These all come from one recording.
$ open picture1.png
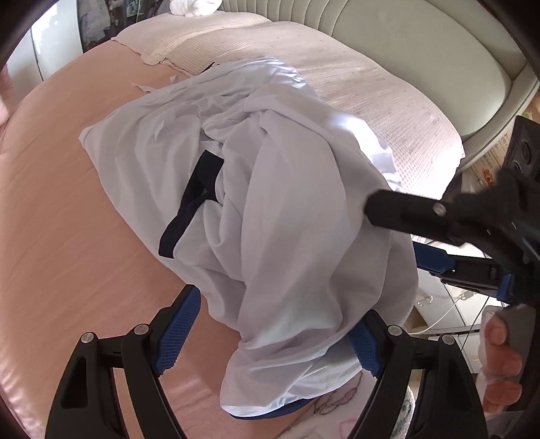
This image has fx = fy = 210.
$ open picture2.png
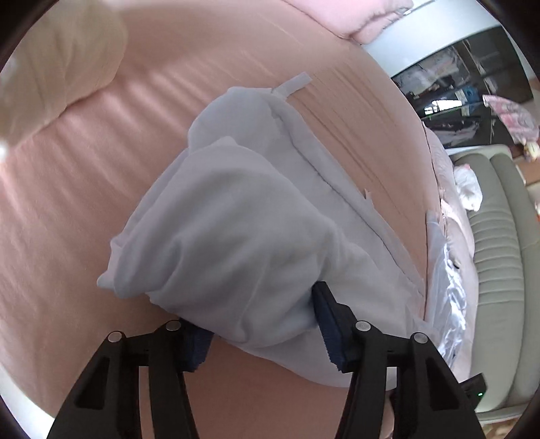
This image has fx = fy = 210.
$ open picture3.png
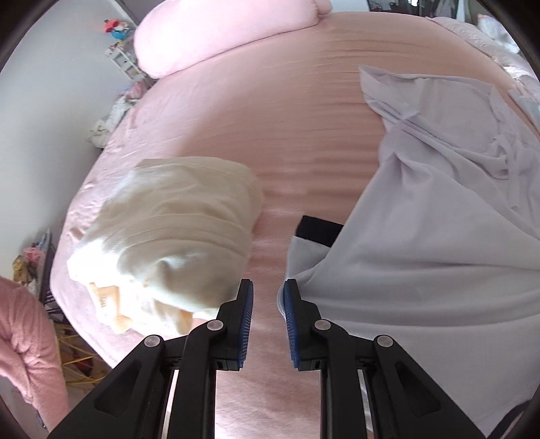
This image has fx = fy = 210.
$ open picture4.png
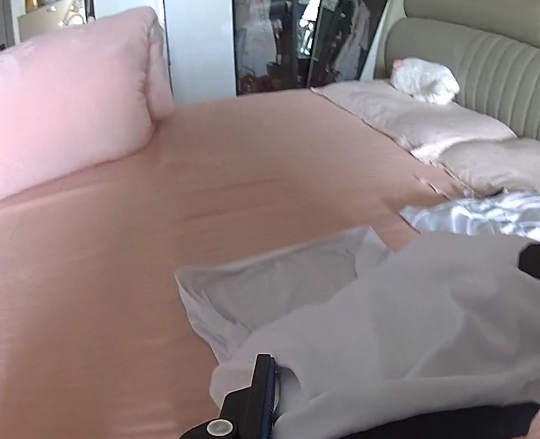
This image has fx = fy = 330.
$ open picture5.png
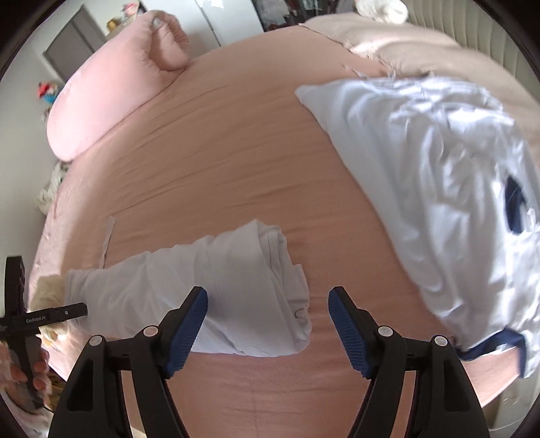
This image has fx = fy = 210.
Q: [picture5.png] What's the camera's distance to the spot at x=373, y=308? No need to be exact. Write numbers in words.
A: five inches
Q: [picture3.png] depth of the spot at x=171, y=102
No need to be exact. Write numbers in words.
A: eighteen inches
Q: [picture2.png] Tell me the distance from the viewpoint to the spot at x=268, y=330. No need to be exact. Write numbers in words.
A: three inches
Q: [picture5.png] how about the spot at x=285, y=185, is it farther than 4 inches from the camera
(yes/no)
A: yes
